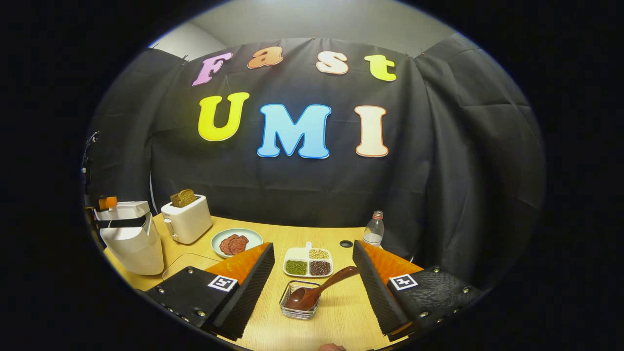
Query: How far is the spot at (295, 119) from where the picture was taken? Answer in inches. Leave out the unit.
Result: 27.0
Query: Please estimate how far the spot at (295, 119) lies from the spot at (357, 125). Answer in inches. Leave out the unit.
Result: 11.8
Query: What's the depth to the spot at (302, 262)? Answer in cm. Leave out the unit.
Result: 42.6
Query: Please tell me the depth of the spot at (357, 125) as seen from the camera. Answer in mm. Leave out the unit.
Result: 694
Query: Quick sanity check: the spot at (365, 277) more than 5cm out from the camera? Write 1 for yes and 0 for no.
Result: 1
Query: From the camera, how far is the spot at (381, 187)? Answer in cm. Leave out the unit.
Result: 72.6
